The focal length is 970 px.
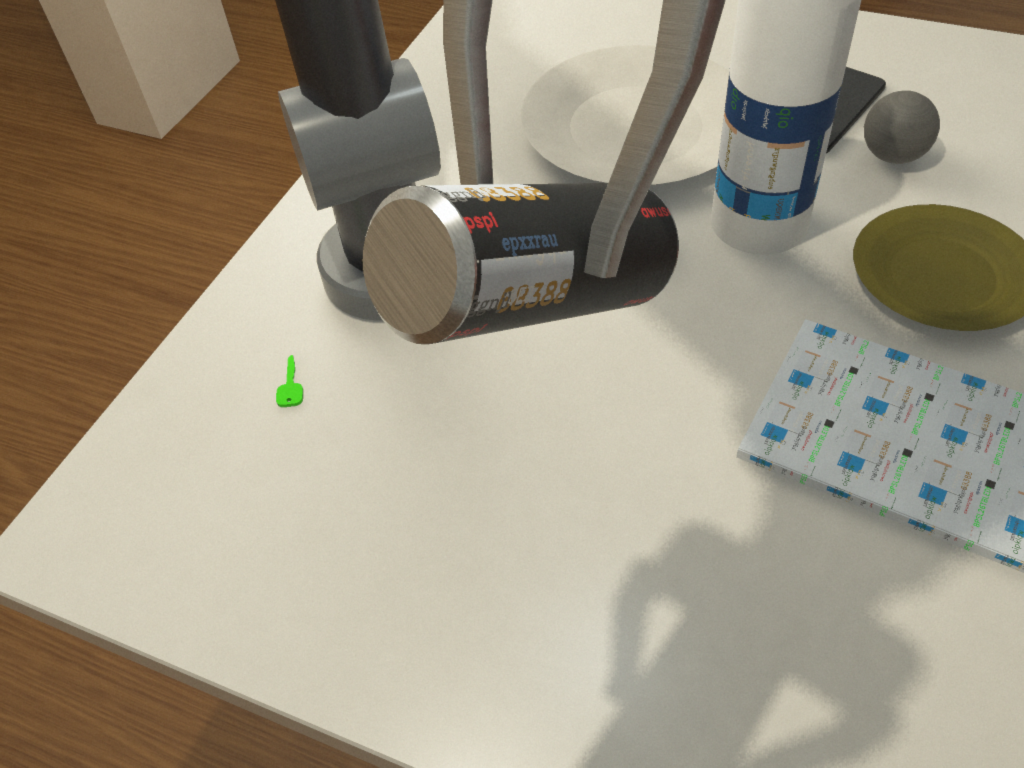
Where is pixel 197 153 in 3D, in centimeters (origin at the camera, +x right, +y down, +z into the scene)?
(-70.8, -51.9, 218.8)

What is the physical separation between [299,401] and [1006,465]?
53.7 cm

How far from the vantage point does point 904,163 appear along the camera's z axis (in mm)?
916

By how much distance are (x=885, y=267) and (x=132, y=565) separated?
2.145 ft

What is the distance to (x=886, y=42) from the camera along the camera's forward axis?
3.473 ft

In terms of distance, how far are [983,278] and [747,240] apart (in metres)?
0.20

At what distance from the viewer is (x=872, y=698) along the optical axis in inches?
24.04

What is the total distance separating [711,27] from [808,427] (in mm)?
471

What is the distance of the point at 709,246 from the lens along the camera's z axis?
34.47 inches

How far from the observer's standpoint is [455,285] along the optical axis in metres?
0.31

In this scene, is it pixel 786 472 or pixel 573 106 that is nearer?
pixel 786 472

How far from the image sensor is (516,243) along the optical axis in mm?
325

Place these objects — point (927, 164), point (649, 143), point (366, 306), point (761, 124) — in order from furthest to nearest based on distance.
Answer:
point (927, 164) > point (366, 306) > point (761, 124) > point (649, 143)

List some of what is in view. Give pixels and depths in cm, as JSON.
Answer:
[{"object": "ball", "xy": [901, 127], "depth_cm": 88.2}, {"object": "key", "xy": [289, 388], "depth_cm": 79.6}]

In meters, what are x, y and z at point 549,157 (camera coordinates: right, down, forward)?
(0.036, -0.218, 0.936)

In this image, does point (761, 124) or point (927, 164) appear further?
point (927, 164)

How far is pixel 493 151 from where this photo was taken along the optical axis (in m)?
0.98

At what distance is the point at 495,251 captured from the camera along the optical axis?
31.7cm
